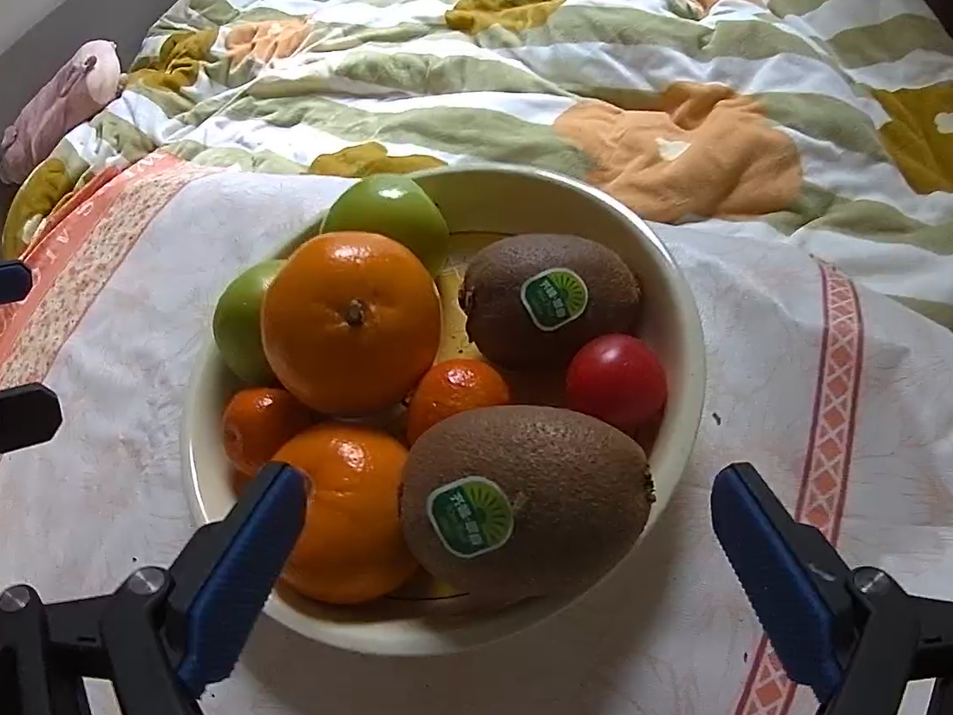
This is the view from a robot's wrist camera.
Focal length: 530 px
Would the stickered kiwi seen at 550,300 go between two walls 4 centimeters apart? no
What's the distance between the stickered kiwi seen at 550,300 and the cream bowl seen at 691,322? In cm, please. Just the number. 4.7
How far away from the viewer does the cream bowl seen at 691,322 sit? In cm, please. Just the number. 16.5
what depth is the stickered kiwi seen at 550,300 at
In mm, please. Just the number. 169
